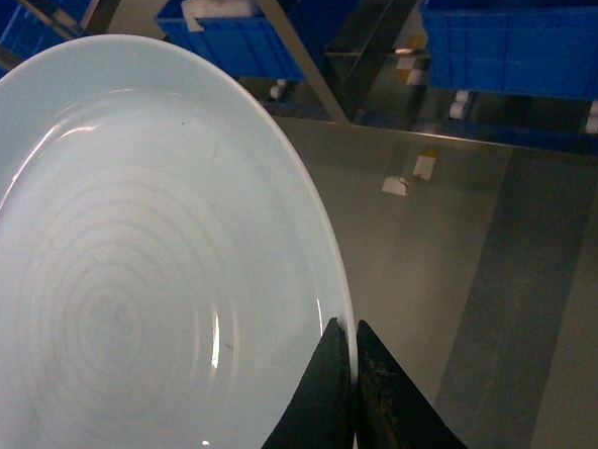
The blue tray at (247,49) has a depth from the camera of 38.8in.
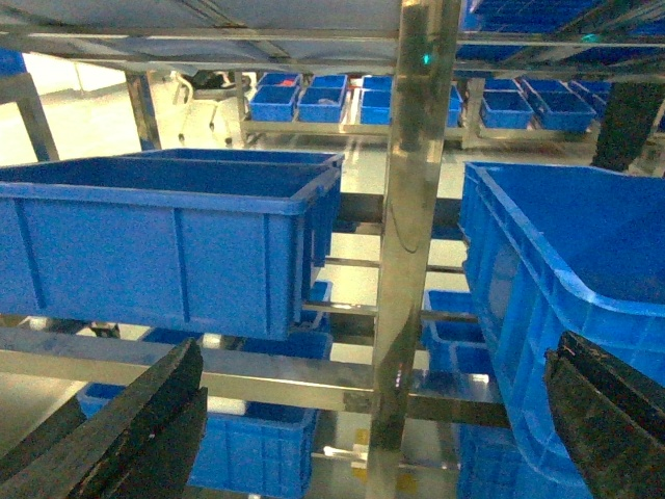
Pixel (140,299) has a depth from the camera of 19.9in.
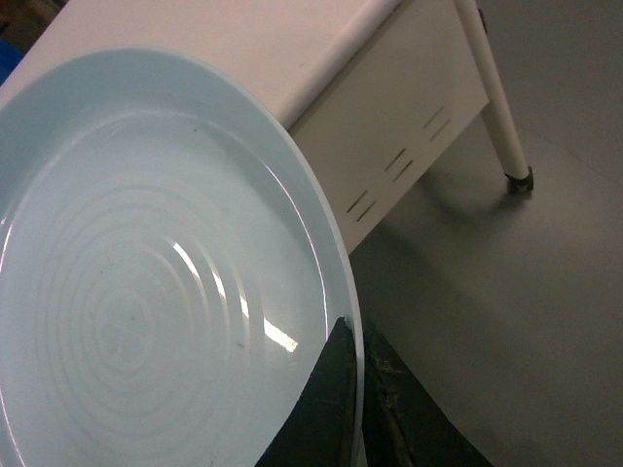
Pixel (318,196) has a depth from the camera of 3.6in.
